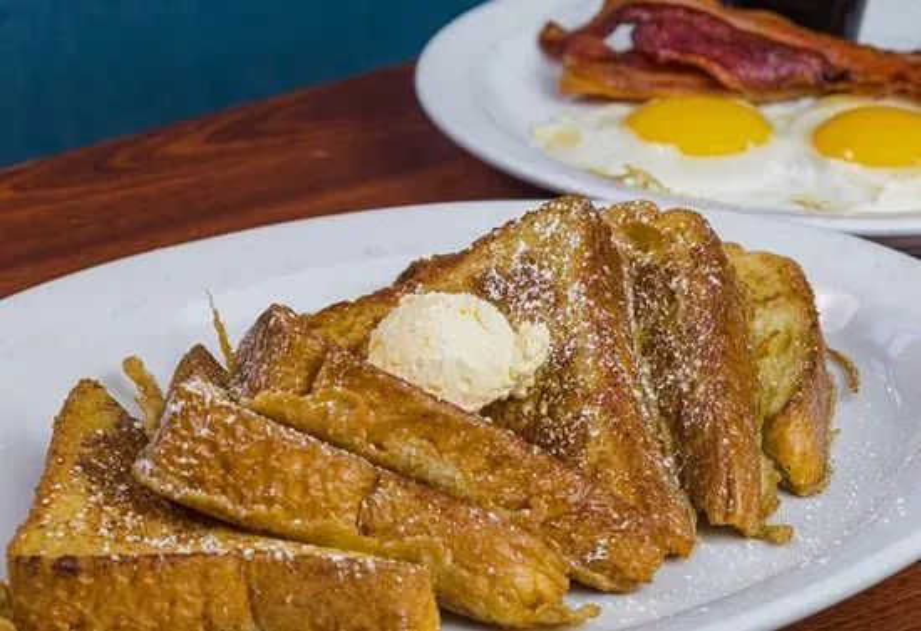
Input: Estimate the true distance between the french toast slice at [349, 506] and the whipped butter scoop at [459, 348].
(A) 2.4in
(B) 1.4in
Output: A
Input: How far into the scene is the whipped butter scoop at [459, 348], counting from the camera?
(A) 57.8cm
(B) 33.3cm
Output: A
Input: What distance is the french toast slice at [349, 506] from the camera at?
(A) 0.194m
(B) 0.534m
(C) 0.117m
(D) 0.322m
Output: B
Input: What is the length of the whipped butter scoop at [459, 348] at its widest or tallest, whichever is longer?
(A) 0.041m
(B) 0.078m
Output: A
